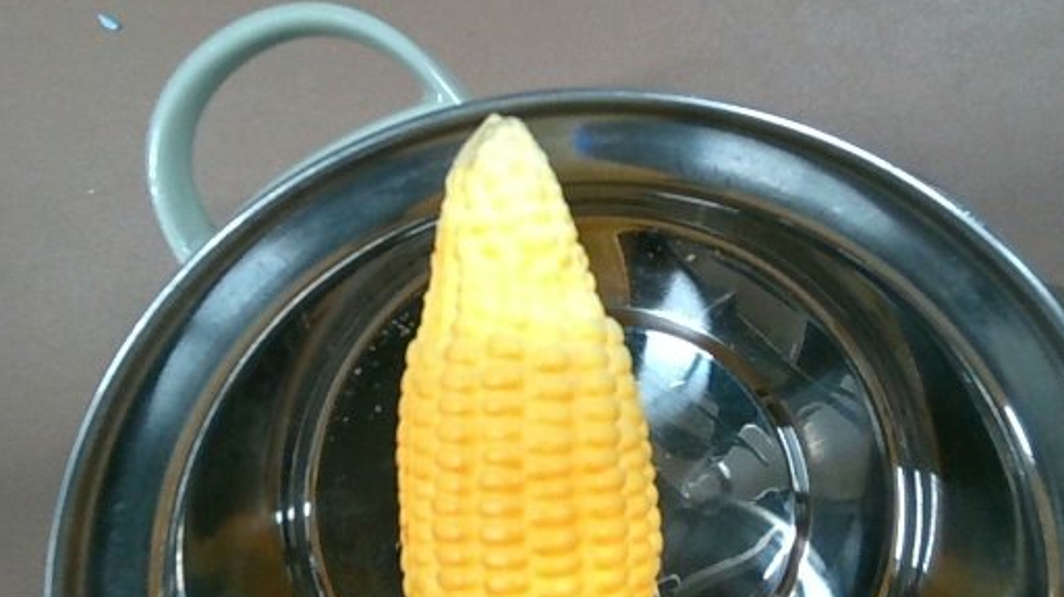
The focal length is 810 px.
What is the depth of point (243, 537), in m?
0.190
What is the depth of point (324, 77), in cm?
28.7
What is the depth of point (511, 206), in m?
0.126
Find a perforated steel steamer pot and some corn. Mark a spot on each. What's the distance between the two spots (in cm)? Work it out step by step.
Perforated steel steamer pot: at (878, 440), depth ≈ 21.6 cm
Corn: at (523, 450), depth ≈ 12.2 cm
Offset in the image plane ≈ 8.8 cm
Depth offset = 21.6 - 12.2 = 9.4 cm
Total distance = √(offset in the image plane² + depth offset²) = √(8.8² + 9.4²) = 12.9 cm
